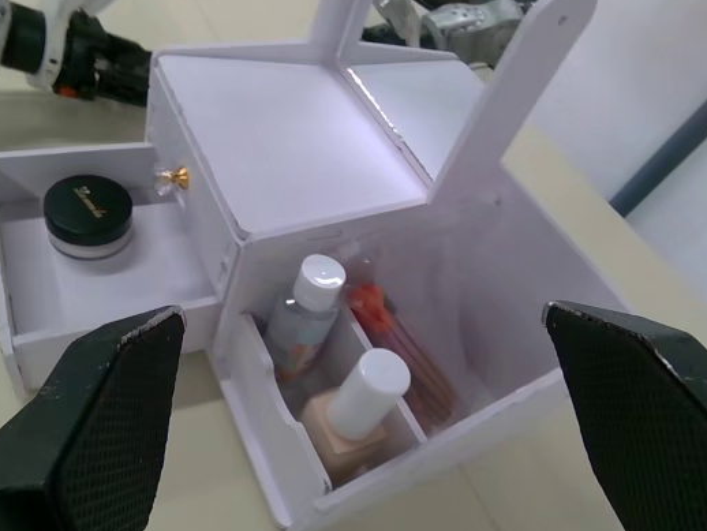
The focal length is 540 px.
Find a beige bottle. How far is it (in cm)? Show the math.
Location: (340, 419)
Edges: (336, 389), (385, 439)
Size in pixels = sqrt((385 - 336)^2 + (439 - 389)^2) = 70 px
True size ≈ 3.5 cm
Distance = focal length * true size / size in pixels = 540 * 3.5 / 70 = 27.0 cm
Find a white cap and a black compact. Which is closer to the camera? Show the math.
White cap: pixel (370, 392), depth ≈ 23.0 cm
Black compact: pixel (86, 208), depth ≈ 33.8 cm
Compare the depths: 23.0 < 33.8
Answer: white cap
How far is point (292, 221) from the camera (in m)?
0.27
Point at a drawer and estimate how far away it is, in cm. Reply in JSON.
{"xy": [52, 298], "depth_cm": 33.9}
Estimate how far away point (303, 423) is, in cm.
27.5
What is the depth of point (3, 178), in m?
0.34
